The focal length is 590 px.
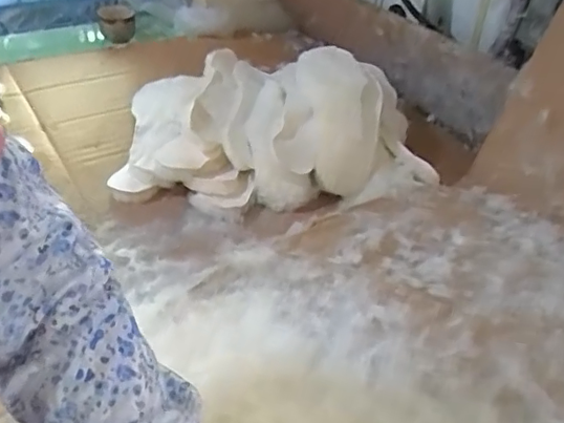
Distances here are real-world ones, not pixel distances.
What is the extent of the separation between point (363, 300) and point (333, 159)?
215 mm

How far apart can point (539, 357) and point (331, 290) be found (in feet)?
0.615

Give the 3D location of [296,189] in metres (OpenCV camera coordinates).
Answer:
(0.017, -0.027, 0.711)

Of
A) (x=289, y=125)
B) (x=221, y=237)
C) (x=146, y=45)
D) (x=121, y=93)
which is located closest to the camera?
(x=221, y=237)

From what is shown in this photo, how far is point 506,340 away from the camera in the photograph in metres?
0.517

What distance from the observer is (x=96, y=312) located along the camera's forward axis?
0.993 ft

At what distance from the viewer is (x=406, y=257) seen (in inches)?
22.84

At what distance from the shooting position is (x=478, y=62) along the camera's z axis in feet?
2.594

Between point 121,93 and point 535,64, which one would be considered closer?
point 535,64

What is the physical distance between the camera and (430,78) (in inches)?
35.02

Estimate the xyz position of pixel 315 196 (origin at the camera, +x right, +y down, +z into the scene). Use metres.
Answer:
(0.041, -0.018, 0.738)

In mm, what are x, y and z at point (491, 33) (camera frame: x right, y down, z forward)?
(295, -252, 830)

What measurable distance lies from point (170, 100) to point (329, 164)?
0.830 feet

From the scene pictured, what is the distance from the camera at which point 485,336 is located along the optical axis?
0.518 meters

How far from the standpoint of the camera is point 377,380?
0.497 m

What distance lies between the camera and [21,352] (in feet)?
1.009

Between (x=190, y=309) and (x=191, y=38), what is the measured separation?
2.212 feet

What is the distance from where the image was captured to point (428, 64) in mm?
867

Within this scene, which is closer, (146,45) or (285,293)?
(285,293)

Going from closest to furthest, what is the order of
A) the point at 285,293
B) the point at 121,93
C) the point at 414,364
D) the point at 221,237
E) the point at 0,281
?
the point at 0,281 → the point at 414,364 → the point at 285,293 → the point at 221,237 → the point at 121,93

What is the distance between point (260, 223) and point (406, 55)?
413 millimetres

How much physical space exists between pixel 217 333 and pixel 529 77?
0.481 m
